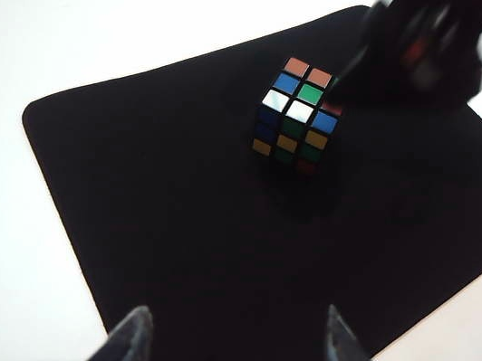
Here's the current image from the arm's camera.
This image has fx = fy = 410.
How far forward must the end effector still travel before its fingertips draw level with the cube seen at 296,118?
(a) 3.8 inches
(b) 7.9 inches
b
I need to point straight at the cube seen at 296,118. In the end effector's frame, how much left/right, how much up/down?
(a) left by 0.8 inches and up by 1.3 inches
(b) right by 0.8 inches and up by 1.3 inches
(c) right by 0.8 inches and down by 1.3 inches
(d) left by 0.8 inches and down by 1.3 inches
c
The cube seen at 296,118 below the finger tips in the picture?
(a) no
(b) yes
a
